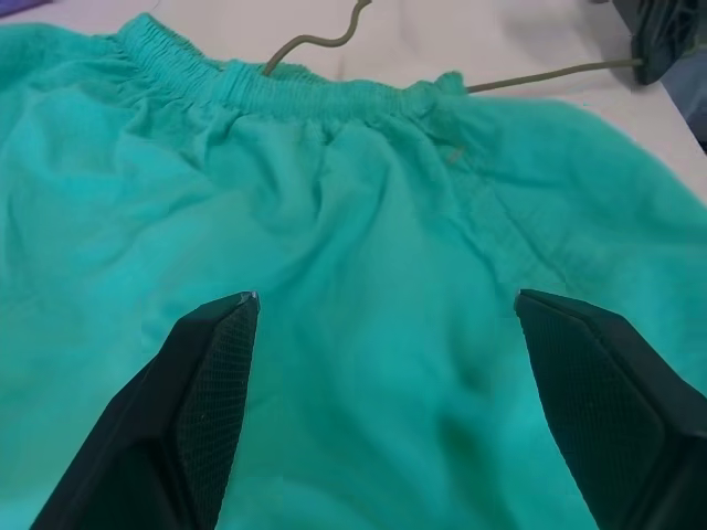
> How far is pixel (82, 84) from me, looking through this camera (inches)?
8.7 in.
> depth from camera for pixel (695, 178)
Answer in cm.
18.7 cm.
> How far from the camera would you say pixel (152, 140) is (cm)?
20.5 cm.
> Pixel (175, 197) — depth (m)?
0.185 m.
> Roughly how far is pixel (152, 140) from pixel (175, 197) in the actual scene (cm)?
4.1 cm.
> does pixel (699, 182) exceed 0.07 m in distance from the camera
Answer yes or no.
Yes.
